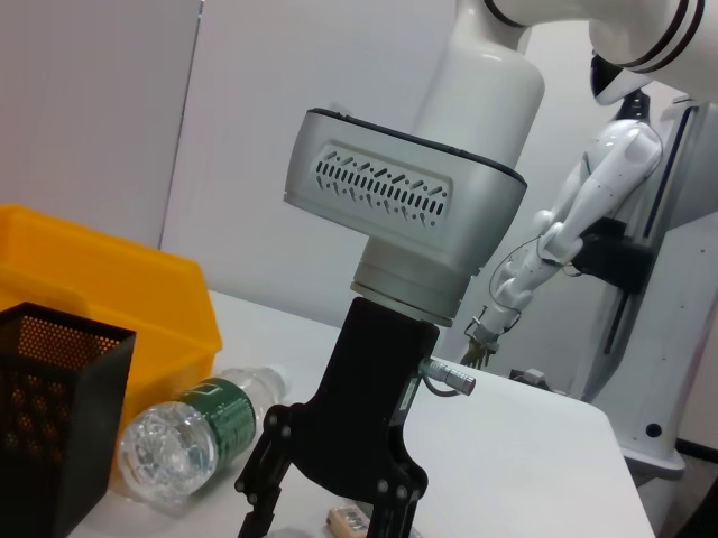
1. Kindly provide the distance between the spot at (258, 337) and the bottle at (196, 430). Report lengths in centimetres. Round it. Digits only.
35
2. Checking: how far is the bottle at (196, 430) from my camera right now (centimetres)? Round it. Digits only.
43
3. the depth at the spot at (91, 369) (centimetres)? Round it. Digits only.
35
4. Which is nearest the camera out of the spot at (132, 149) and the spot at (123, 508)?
spot at (123, 508)
